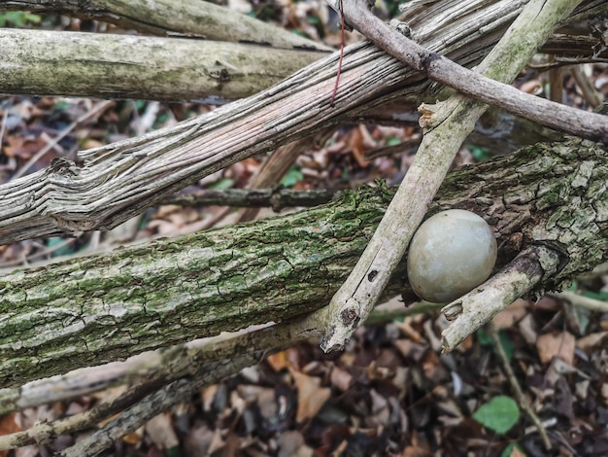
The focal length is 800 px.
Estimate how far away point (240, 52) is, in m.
0.595
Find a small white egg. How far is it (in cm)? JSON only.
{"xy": [451, 256], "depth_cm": 48.9}
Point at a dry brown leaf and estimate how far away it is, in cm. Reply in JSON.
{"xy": [309, 396], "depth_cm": 74.8}
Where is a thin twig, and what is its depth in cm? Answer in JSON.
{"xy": [253, 197], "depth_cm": 68.3}
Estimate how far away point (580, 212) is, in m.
0.509
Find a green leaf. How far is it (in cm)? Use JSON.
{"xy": [498, 414], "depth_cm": 69.8}
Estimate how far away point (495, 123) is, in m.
0.640
